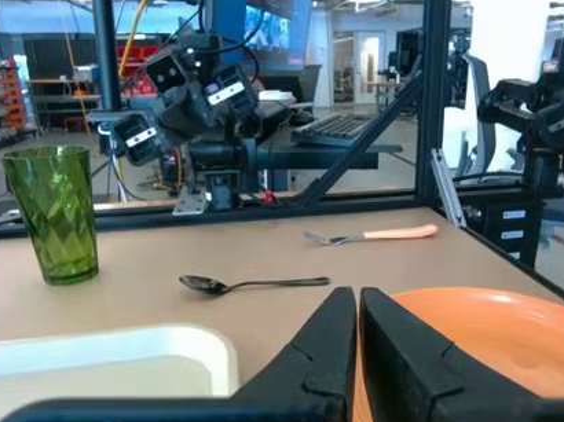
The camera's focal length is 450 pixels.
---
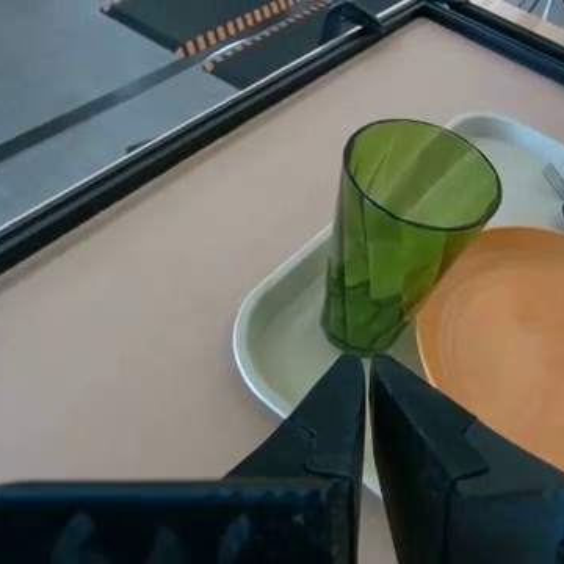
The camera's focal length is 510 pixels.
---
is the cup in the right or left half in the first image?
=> left
